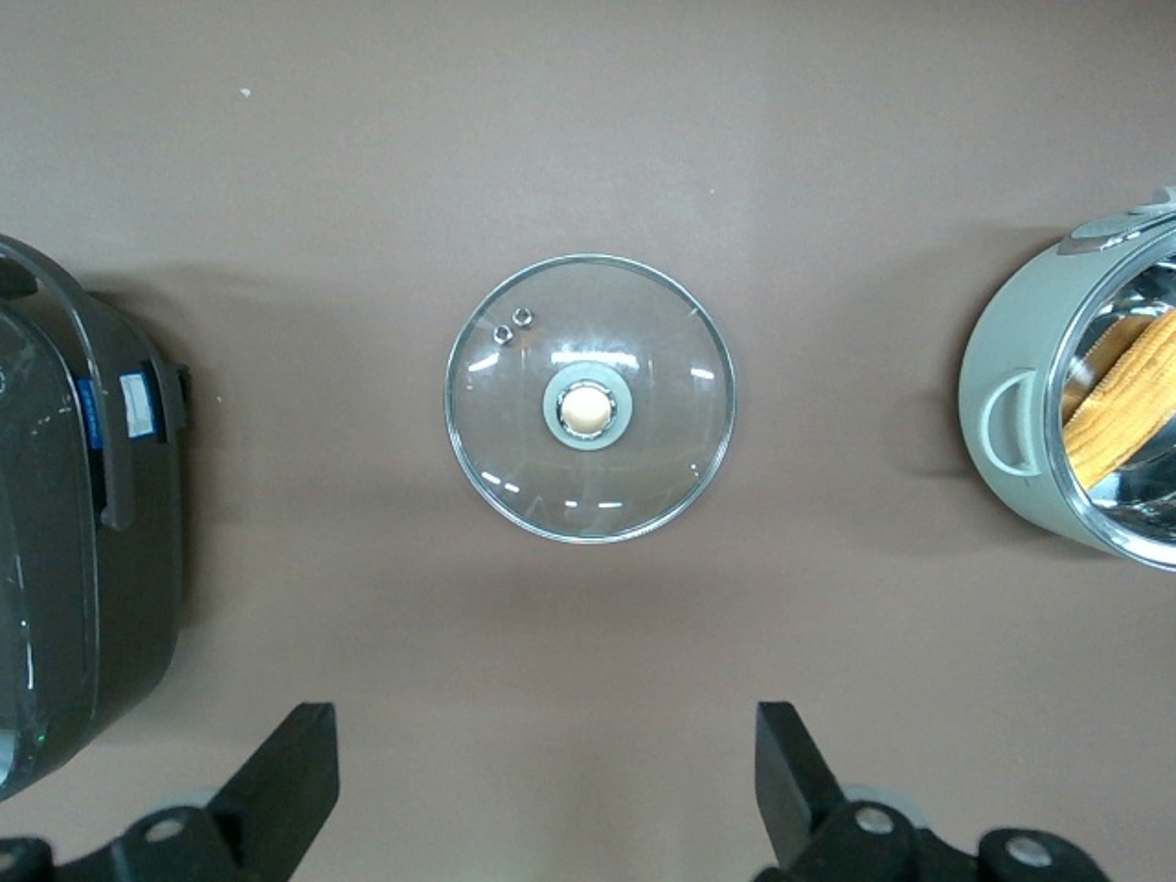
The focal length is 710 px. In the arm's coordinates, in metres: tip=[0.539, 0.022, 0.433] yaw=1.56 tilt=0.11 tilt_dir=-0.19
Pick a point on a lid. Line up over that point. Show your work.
Lid: at (590, 384)
Going straight down, the gripper lands at: (590, 429)
Gap right in the image: about 0.002 m
Gap up in the image: about 0.034 m
Image right, in the arm's axes = (cos(yaw), sin(yaw)) = (cos(1.56), sin(1.56)) = (0.011, 1.000)
Image up, in the arm's axes = (-sin(yaw), cos(yaw)) = (-1.000, 0.011)
Move = gap right * image right + gap up * image up = 0.002 * (0.011, 1.000) + 0.034 * (-1.000, 0.011) = (-0.034, 0.002) m
Target = tip + move = (0.539, 0.022) + (-0.034, 0.002) = (0.505, 0.024) m
Distance to move = sqrt((-0.034)^2 + 0.002^2) = 0.034 m
Lined up already (within 0.02 m)? 0.034 >= 0.02, so no
